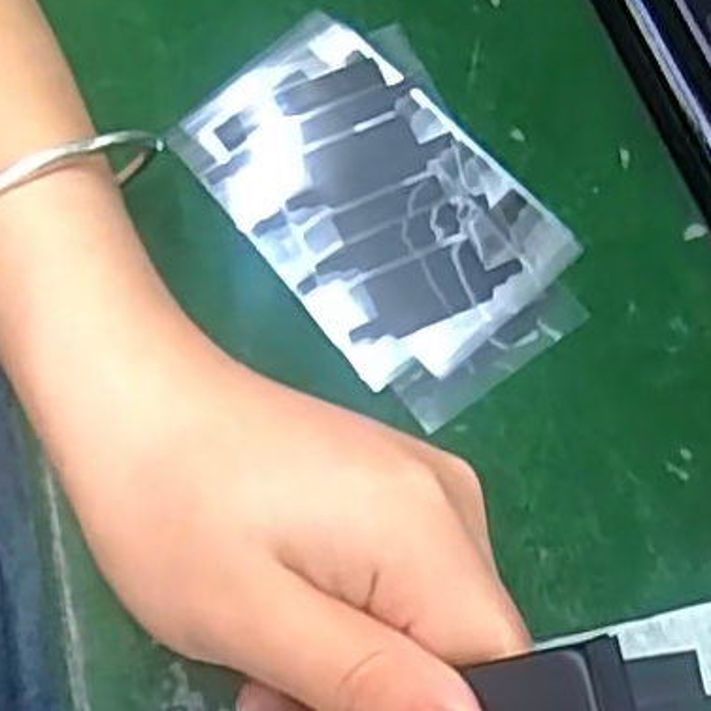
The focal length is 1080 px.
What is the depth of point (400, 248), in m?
0.302
